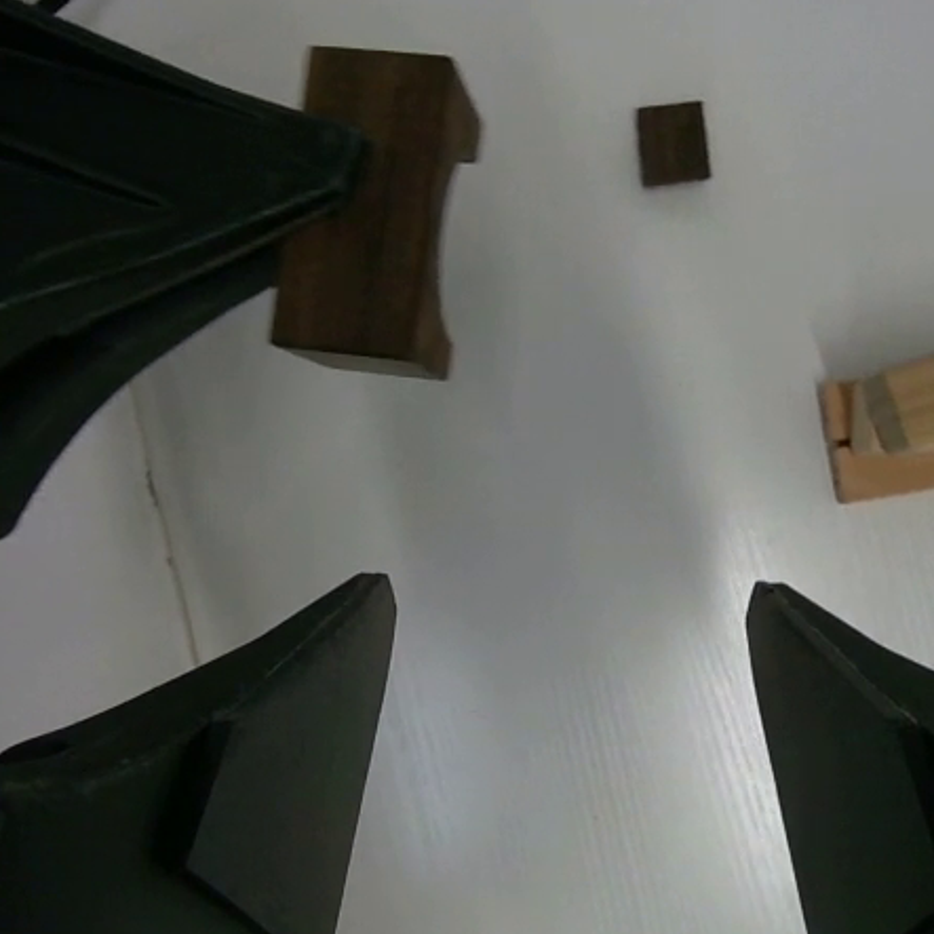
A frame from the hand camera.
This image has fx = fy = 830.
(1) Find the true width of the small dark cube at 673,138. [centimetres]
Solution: 2.8 centimetres
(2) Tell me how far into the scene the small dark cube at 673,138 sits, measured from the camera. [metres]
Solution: That's 0.358 metres.
